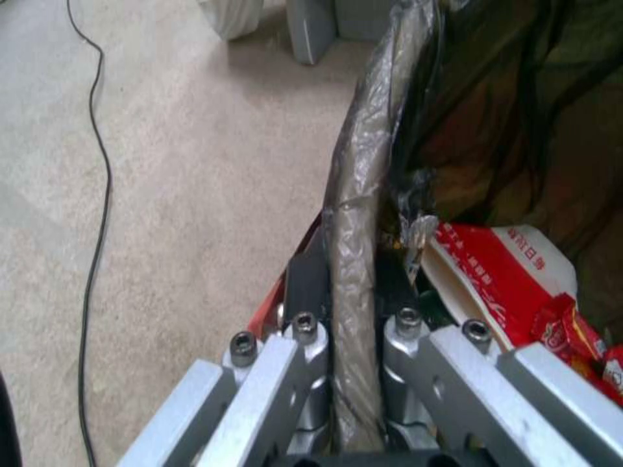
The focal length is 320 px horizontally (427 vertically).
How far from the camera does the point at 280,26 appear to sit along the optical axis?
670 mm

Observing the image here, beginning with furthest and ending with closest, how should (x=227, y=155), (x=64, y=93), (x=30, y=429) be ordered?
(x=64, y=93)
(x=227, y=155)
(x=30, y=429)

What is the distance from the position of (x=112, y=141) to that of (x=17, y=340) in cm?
28.9

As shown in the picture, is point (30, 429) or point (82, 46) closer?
point (30, 429)

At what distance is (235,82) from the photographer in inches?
24.18

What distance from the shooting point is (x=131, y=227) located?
0.47 m

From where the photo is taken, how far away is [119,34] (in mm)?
770

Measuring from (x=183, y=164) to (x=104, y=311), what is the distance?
0.21 m

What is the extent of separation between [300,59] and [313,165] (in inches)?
8.01

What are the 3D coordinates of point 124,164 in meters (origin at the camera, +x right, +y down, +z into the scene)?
(-0.322, -0.096, 0.541)

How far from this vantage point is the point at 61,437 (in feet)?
1.13

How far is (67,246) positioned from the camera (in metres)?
0.47

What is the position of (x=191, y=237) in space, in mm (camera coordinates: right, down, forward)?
(-171, -1, 453)

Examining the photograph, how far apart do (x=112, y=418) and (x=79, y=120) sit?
0.49 meters

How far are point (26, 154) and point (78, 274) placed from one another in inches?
11.76

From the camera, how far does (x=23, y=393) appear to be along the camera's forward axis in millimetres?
372

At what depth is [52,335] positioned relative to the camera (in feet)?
1.33

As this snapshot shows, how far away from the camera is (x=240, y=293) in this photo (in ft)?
1.33

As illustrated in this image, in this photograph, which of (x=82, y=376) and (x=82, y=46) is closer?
(x=82, y=376)

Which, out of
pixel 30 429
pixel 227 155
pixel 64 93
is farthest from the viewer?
pixel 64 93

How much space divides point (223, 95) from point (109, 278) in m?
0.32

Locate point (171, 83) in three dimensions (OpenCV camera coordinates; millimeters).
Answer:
(-285, -237, 639)

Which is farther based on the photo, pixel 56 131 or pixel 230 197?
pixel 56 131
